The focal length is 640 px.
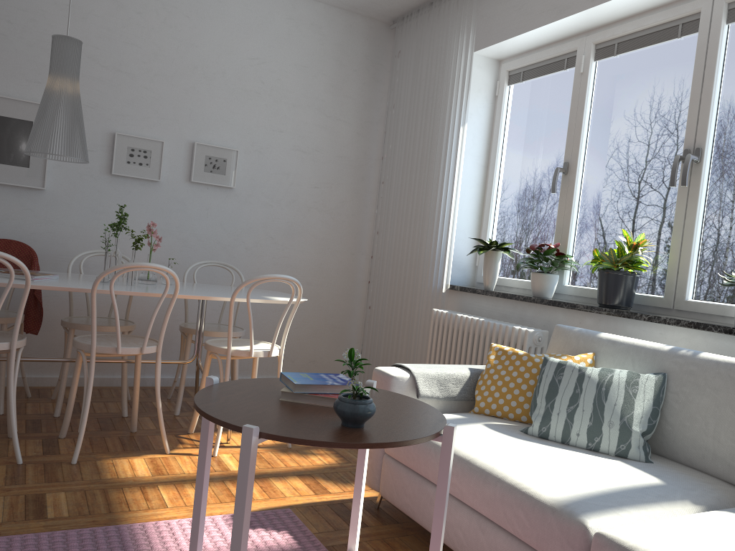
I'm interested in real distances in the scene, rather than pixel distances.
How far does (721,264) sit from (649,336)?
1.47ft

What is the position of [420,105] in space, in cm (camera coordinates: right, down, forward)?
(37, -128, 450)

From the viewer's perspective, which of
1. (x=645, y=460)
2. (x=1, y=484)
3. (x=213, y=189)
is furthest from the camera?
(x=213, y=189)

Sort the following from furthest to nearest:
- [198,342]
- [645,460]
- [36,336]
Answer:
1. [36,336]
2. [198,342]
3. [645,460]

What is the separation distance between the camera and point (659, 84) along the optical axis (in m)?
3.17

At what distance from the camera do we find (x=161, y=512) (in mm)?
2422

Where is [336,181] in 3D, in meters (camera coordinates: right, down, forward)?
(-0.24, -0.82, 4.95)

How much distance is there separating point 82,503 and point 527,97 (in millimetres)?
3318

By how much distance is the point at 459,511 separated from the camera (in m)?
2.09

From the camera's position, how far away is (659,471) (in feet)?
6.77

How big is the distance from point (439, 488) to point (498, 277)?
2759mm

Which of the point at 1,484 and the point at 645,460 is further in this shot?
the point at 1,484

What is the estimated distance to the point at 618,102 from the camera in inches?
133

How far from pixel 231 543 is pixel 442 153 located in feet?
10.9

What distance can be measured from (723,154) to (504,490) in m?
1.93

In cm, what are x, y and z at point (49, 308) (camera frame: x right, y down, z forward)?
(-204, 14, 409)

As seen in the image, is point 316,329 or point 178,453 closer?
point 178,453

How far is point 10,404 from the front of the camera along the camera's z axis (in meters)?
2.75

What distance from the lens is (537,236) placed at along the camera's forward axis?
12.6ft

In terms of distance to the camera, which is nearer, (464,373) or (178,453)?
(464,373)

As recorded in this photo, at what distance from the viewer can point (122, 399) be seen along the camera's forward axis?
11.9 feet

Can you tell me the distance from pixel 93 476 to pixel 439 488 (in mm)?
1849

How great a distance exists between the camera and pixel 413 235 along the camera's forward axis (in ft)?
14.6
